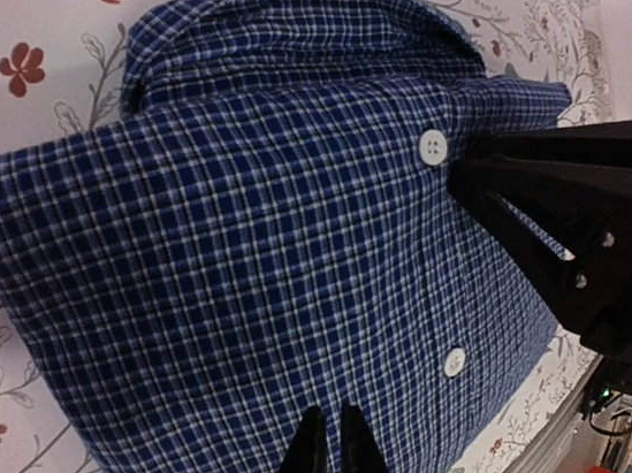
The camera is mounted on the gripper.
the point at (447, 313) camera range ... 156 millimetres.
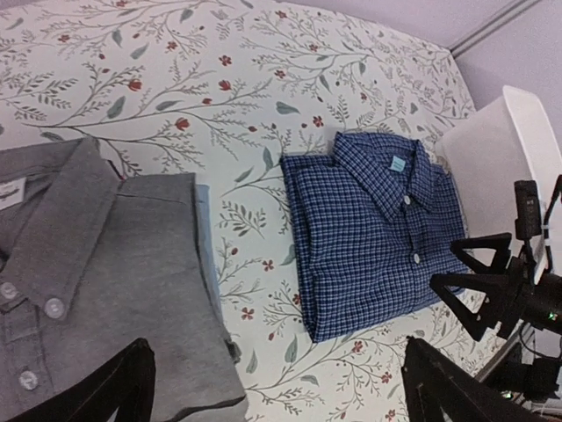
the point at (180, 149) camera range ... 297 millimetres.
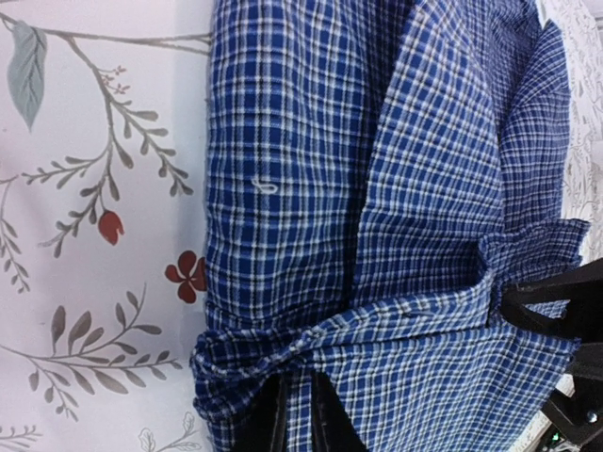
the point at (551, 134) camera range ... 153 millimetres.
